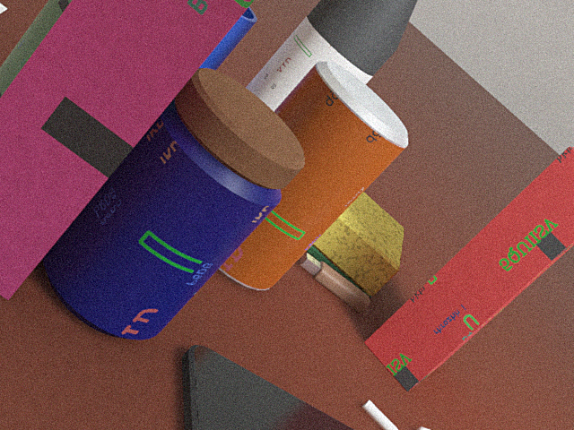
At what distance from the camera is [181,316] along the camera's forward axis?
1.346ft

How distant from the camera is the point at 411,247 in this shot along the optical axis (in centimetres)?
78.3

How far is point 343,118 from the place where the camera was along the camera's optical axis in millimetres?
432

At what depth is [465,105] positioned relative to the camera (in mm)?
2061

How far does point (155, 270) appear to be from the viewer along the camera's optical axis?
0.34 m

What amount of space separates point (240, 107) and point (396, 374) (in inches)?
10.01

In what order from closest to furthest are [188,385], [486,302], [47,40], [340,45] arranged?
[47,40]
[188,385]
[486,302]
[340,45]

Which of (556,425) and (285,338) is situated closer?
(285,338)

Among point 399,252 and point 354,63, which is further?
point 399,252

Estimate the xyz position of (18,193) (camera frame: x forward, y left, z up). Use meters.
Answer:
(0.310, 0.097, 0.008)

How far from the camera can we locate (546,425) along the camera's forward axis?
0.67 m

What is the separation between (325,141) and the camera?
0.44 metres

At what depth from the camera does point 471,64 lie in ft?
9.39

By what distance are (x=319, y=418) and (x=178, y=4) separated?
218 millimetres

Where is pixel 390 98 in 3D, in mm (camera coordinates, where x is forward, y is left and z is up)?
(1345, -162, 184)

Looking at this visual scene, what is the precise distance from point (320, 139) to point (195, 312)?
10.8 centimetres

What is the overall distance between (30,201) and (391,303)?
14.57 inches

